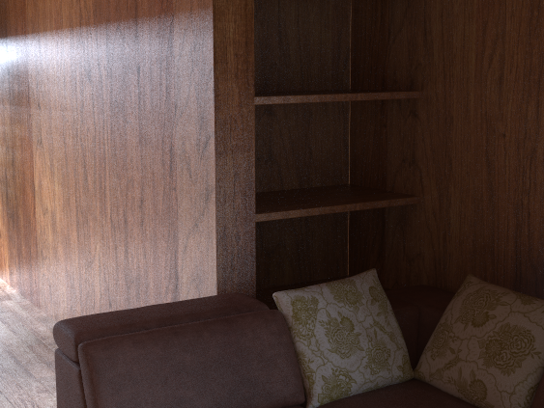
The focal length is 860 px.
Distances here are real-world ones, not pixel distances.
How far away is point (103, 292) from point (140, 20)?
1210mm

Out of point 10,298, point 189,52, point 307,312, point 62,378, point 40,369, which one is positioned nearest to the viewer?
point 62,378

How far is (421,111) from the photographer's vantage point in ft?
10.2

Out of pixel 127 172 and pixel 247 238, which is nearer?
pixel 247 238

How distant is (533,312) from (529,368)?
0.53 ft

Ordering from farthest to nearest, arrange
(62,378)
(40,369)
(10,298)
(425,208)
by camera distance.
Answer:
1. (10,298)
2. (40,369)
3. (425,208)
4. (62,378)

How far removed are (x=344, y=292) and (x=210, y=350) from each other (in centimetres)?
48

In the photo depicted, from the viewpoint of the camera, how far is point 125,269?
3389 mm

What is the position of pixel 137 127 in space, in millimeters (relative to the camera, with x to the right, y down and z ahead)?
(-499, -284, 3157)

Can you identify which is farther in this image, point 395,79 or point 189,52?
point 395,79

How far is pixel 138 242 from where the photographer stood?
325 centimetres

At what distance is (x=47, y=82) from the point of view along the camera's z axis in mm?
4015

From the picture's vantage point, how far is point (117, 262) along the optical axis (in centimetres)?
345

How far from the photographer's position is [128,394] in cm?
217

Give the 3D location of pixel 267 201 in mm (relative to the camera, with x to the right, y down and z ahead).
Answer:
(-19, -10, 3055)

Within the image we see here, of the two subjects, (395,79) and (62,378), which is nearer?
(62,378)

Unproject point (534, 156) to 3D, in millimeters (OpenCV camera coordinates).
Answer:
(801, -145, 2694)

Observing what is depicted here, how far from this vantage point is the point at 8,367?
141 inches

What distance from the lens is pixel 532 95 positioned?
2.68 m

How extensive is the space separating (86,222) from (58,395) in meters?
1.42

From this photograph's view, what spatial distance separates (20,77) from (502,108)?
2.62 metres

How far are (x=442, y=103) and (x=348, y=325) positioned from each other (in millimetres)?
924

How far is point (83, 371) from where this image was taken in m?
2.19
